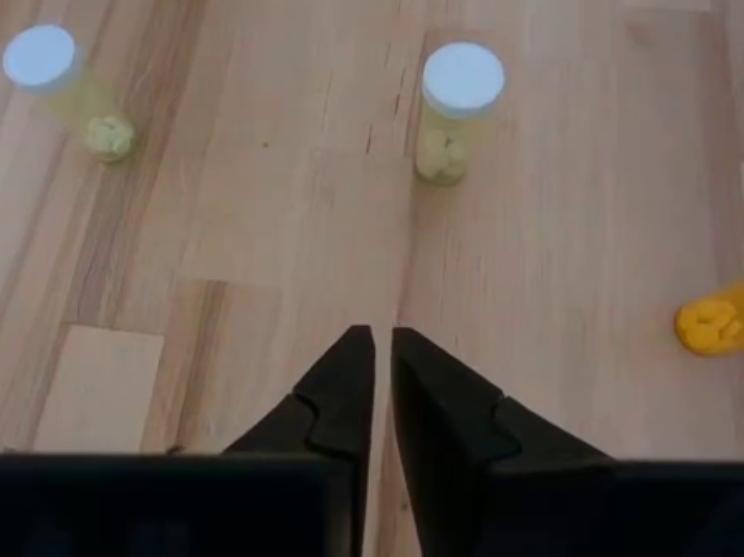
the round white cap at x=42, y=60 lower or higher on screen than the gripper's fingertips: higher
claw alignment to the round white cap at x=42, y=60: 0.117 m left; 0.059 m up
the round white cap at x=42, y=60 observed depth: 0.188 m
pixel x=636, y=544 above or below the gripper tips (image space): below
